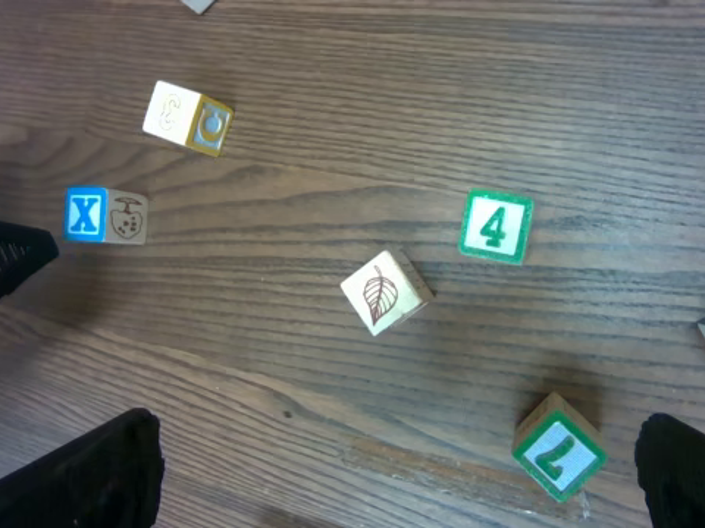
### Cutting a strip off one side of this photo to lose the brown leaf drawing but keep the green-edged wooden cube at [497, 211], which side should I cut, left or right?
left

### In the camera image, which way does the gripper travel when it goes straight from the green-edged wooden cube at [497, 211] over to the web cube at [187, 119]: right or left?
left

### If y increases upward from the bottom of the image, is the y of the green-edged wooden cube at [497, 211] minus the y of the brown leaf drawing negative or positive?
positive

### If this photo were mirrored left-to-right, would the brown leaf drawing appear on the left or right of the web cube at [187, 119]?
left

